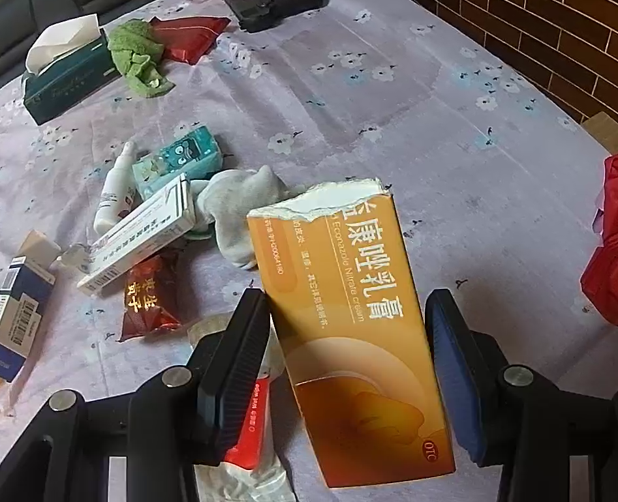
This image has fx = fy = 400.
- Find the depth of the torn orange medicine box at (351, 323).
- 10.9 cm
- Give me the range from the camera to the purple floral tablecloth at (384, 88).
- 34.3 cm
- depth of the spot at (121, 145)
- 37.4 cm
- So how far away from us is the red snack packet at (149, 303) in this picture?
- 23.7 cm
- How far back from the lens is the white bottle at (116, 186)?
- 30.9 cm
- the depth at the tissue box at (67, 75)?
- 41.5 cm
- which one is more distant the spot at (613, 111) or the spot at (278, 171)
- the spot at (613, 111)
